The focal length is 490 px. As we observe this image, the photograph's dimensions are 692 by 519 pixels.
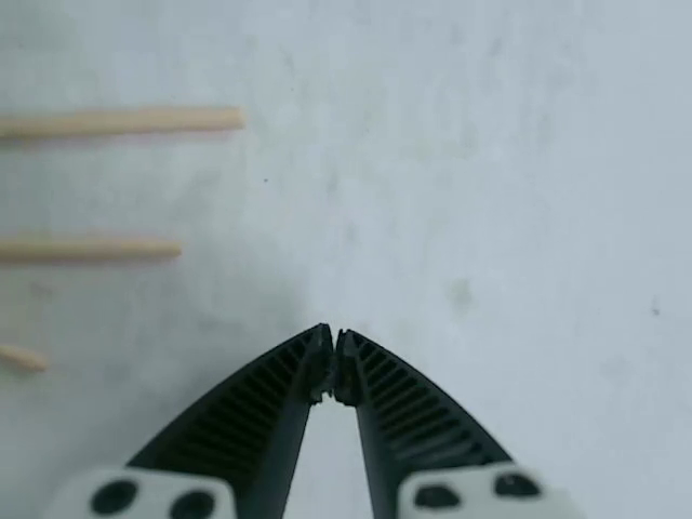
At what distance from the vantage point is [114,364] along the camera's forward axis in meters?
0.126

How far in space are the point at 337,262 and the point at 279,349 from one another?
0.039 metres

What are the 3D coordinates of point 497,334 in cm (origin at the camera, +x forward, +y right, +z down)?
(16.2, 4.7, 2.5)

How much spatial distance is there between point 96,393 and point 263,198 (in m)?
0.067

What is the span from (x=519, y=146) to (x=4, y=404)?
16.7 centimetres

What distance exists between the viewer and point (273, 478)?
0.292 feet

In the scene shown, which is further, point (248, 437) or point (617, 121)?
point (617, 121)

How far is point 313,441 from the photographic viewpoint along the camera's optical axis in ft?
0.460

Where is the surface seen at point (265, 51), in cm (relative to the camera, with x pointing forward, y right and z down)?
(14.2, -2.7, -6.1)

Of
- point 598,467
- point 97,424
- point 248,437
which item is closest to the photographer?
point 248,437

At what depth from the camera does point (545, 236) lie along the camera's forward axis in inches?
6.68

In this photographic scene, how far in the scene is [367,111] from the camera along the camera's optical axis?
0.496 ft

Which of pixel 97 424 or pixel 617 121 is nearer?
pixel 97 424

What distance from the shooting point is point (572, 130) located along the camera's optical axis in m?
0.175

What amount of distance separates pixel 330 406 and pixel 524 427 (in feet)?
0.224

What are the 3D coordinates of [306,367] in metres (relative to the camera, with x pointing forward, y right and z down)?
(0.111, -0.012, 0.024)

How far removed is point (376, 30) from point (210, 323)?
10.2 cm

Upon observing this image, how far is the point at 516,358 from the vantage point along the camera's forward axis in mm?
164

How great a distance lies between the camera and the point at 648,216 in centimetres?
18.4

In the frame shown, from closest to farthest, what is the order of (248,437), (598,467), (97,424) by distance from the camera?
(248,437) < (97,424) < (598,467)

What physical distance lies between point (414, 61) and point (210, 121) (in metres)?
0.068

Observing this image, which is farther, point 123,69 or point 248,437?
point 123,69

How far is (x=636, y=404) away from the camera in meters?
0.178
